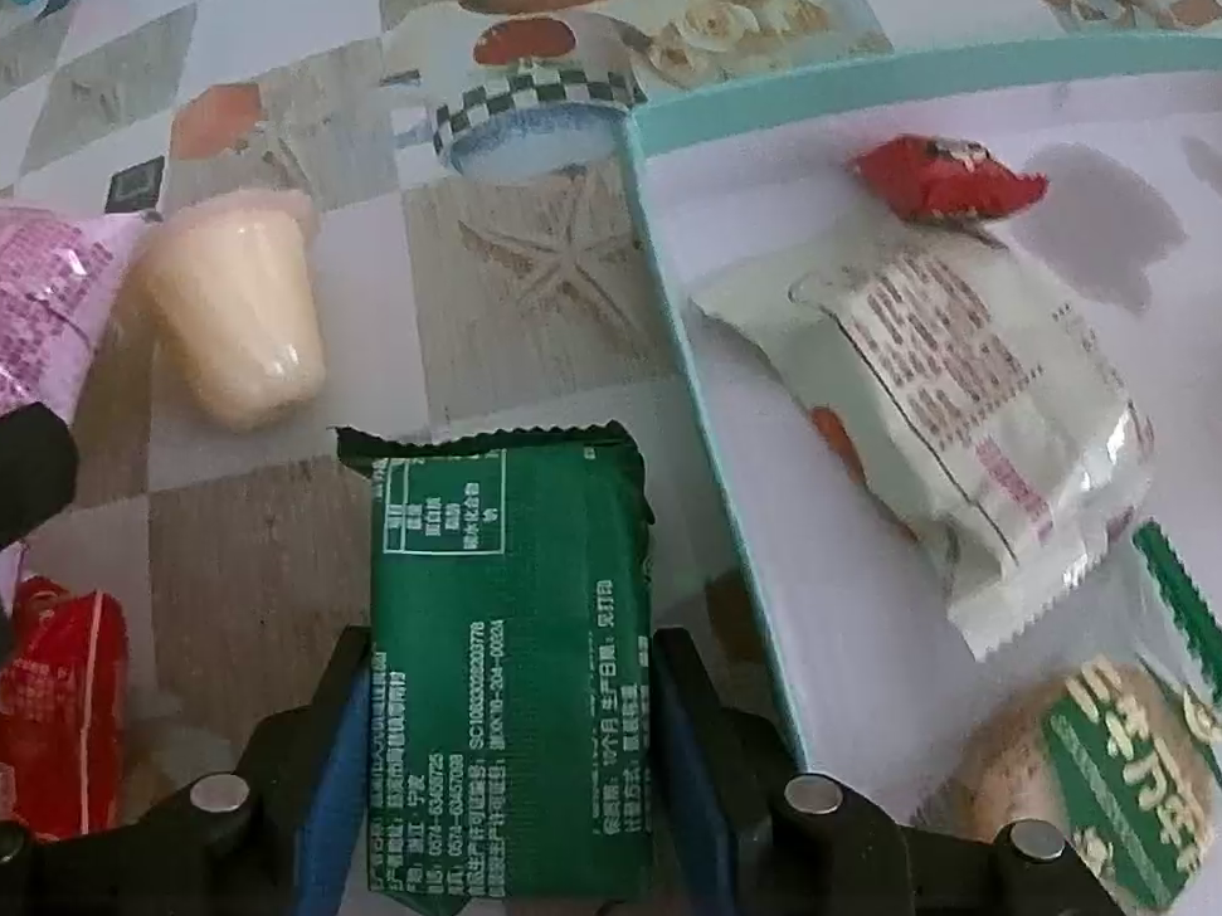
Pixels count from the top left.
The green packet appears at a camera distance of 10cm.
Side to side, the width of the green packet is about 4cm.
